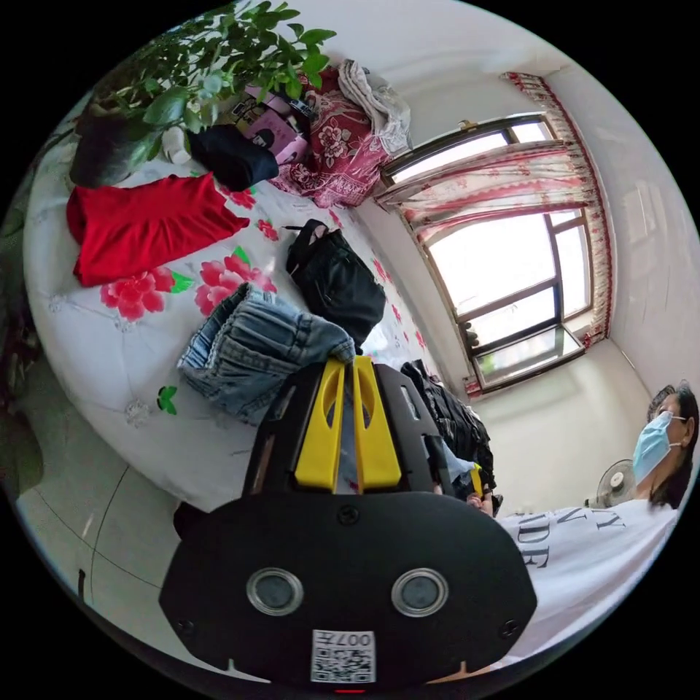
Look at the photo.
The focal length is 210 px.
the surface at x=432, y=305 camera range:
197 cm
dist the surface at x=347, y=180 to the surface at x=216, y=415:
138 cm
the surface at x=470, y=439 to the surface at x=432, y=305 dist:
136 cm
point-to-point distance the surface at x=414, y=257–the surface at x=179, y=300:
187 cm
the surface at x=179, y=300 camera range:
25 cm
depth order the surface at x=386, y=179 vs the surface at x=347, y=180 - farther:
the surface at x=386, y=179
